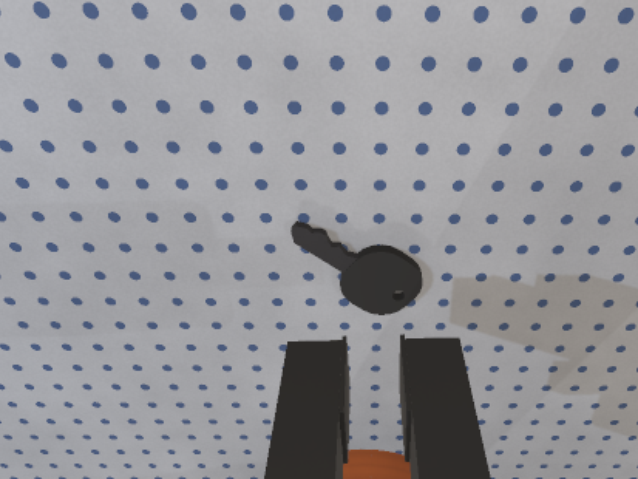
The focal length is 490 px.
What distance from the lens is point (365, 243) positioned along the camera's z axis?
143mm

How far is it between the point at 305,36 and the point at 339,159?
0.103 feet

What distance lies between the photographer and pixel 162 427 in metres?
0.204

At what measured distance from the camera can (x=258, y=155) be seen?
13.0cm

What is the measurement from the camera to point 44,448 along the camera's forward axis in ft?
0.716

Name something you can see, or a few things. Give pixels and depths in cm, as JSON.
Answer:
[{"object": "key", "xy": [365, 271], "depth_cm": 14.5}]

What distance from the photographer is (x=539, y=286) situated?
0.484 ft

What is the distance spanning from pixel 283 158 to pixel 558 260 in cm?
8.7

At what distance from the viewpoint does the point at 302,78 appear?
117 mm

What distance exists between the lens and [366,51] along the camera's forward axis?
11.2 cm

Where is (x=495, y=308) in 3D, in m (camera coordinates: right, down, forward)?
(0.058, 0.022, 0.154)

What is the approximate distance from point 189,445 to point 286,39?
6.74 inches

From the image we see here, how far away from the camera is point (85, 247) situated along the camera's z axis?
153 millimetres

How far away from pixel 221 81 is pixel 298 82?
1.8 centimetres

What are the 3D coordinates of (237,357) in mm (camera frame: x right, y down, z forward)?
(-28, 42, 177)
